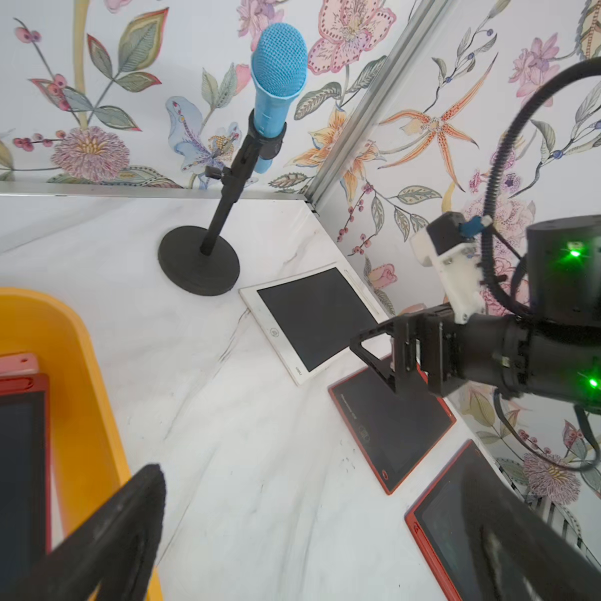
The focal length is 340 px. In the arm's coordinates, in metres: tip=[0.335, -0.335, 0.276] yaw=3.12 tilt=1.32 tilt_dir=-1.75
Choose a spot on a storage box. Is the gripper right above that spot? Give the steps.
Storage box: at (83, 353)
Going straight down, the gripper lands at: (130, 600)
Gap right in the image ≈ -0.096 m
Gap up in the image ≈ 0.125 m
Image right, in the arm's axes = (cos(yaw), sin(yaw)) = (cos(3.12), sin(3.12)) = (-1.000, 0.022)
Image up, in the arm's axes = (-sin(yaw), cos(yaw)) = (-0.022, -1.000)
Move = gap right * image right + gap up * image up = -0.096 * (-1.000, 0.022) + 0.125 * (-0.022, -1.000) = (0.093, -0.127) m
Target = tip + move = (0.335, -0.335) + (0.093, -0.127) = (0.428, -0.462) m
Length of the move = sqrt(0.093^2 + (-0.127)^2) = 0.157 m
Lined up (within 0.02 m)? 0.157 >= 0.02, so no
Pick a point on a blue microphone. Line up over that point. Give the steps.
Blue microphone: at (279, 77)
Going straight down, the gripper lands at: (130, 600)
Gap right in the image ≈ -0.041 m (measured parallel to the ground, though from here the point appears right of the landing spot)
Gap up in the image ≈ 0.281 m
Image right, in the arm's axes = (cos(yaw), sin(yaw)) = (cos(3.12), sin(3.12)) = (-1.000, 0.022)
Image up, in the arm's axes = (-sin(yaw), cos(yaw)) = (-0.022, -1.000)
Move = gap right * image right + gap up * image up = -0.041 * (-1.000, 0.022) + 0.281 * (-0.022, -1.000) = (0.035, -0.282) m
Target = tip + move = (0.335, -0.335) + (0.035, -0.282) = (0.370, -0.617) m
Length of the move = sqrt(0.035^2 + (-0.282)^2) = 0.284 m
Lined up already (within 0.02 m)? 0.284 >= 0.02, so no
